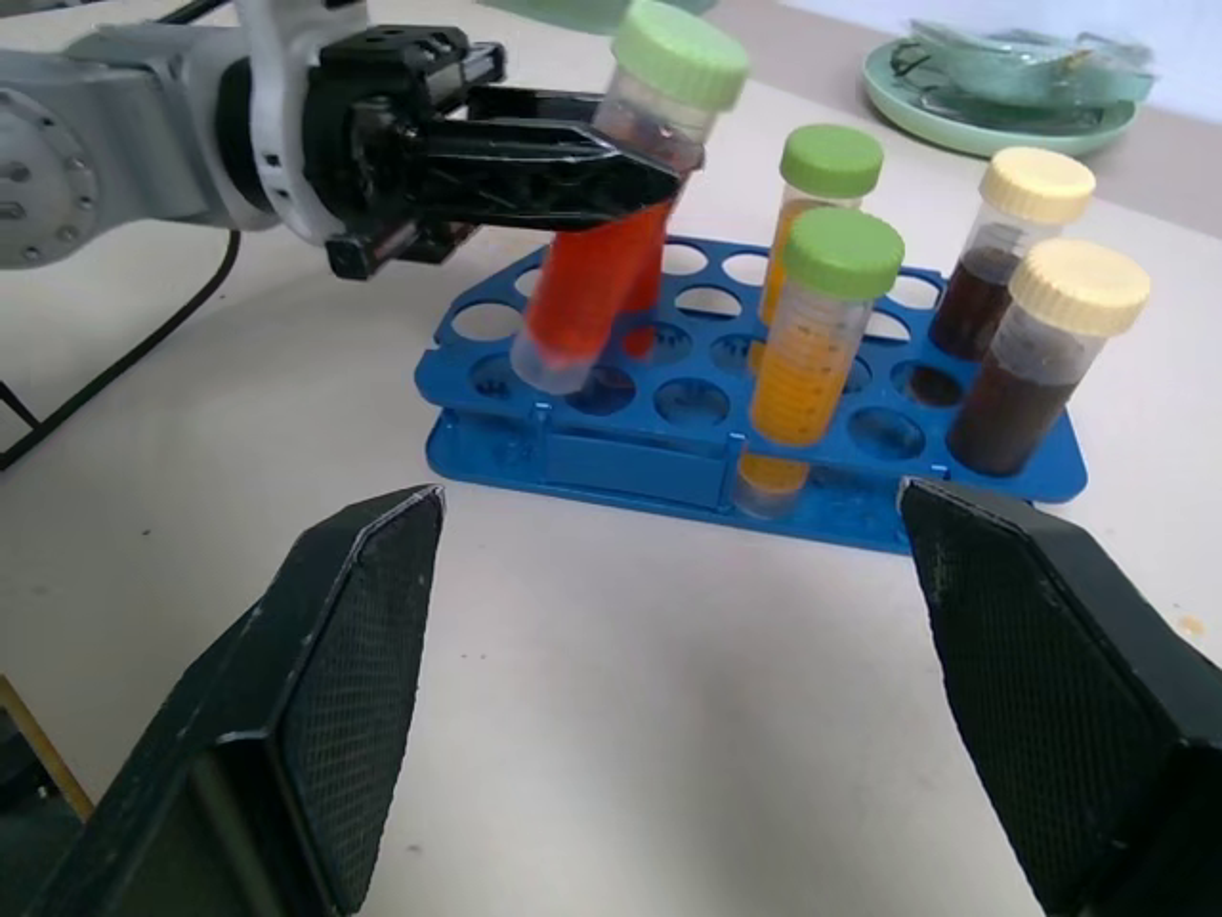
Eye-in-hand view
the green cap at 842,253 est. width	3 centimetres
